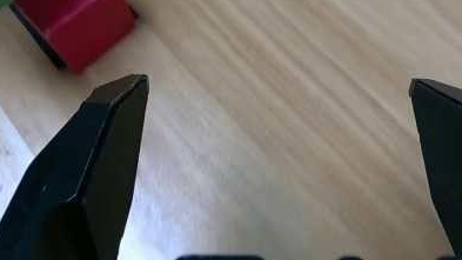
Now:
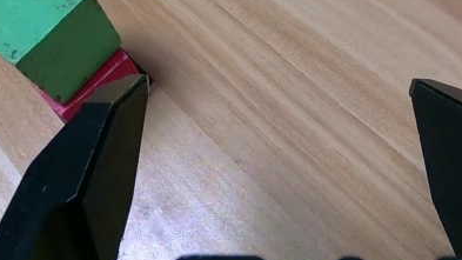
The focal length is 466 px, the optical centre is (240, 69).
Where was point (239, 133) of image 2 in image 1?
[223, 74]
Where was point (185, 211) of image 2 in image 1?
[165, 145]
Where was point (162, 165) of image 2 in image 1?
hidden
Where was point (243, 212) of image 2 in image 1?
[223, 149]
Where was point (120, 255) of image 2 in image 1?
hidden
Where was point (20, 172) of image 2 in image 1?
out of view
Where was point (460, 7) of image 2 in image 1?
out of view
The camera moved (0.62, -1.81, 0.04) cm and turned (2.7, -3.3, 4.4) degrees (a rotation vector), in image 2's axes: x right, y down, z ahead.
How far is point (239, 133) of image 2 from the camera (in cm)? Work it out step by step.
Match in image 1: (223, 74)
Lens distortion: small
Corrected for the turn = (223, 74) rotated by (-2.7, 3.3, -4.4) degrees = (251, 96)
Disparity in y = 96 - 133 = -37 px
Pixels from centre = 96 - 69 = 27 px
Depth = (focal length * move down - pixels from centre * move ahead) / disparity = (466 * (-1.81) - 27 * 0.04) / (-37) = (-843.46 - 1.08) / (-37) = -844.54 / (-37) = 22.8 cm
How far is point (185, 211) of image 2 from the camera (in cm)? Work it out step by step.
Match in image 1: (165, 145)
Lens distortion: small
Corrected for the turn = (165, 145) rotated by (-2.7, 3.3, -4.4) degrees = (199, 172)
Disparity in y = 172 - 211 = -39 px
Pixels from centre = 172 - 69 = 103 px
Depth = (focal length * move down - pixels from centre * move ahead) / disparity = (466 * (-1.81) - 103 * 0.04) / (-39) = (-843.46 - 4.12) / (-39) = -847.58 / (-39) = 21.7 cm
